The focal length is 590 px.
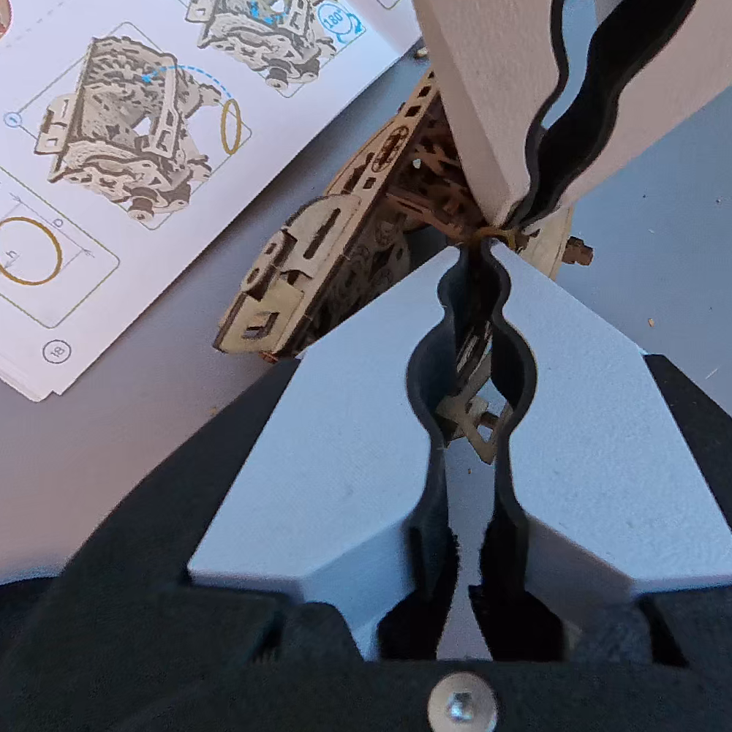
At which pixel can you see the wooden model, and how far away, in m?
(357, 243), 0.131 m

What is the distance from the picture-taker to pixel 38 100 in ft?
0.573

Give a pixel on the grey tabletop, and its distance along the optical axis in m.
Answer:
[729,205], 0.232 m

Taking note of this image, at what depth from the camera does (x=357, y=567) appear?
0.071m

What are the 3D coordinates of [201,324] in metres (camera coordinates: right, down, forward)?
(-0.046, -0.014, 0.189)

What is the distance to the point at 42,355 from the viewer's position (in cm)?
18.0

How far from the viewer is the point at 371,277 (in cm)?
13.9

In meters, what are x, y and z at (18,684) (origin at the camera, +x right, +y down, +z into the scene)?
(-0.031, 0.029, 0.067)

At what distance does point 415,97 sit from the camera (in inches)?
5.52

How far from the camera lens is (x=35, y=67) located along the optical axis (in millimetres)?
174

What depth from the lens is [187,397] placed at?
0.618ft

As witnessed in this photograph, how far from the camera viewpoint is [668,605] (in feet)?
0.196
